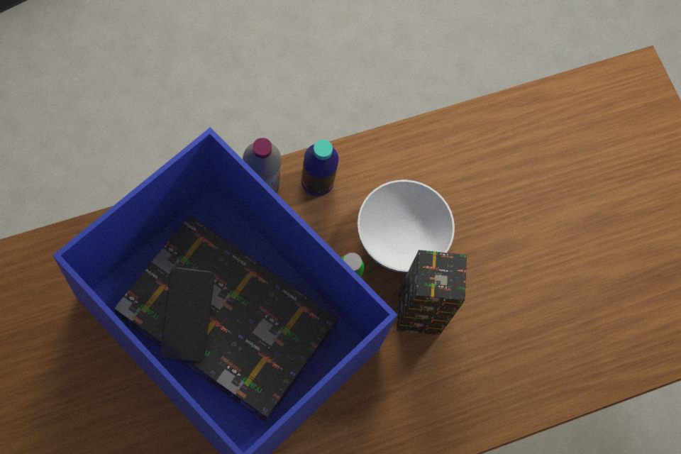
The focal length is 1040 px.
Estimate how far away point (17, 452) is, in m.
1.60
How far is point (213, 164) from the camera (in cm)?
167.3
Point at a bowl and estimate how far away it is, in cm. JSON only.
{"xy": [404, 223], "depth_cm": 177.8}
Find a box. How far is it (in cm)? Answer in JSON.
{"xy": [242, 318], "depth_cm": 164.1}
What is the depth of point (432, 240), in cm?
176.2
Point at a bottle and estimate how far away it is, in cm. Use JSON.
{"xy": [319, 168], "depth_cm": 168.7}
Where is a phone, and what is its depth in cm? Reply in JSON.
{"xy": [187, 314], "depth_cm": 160.2}
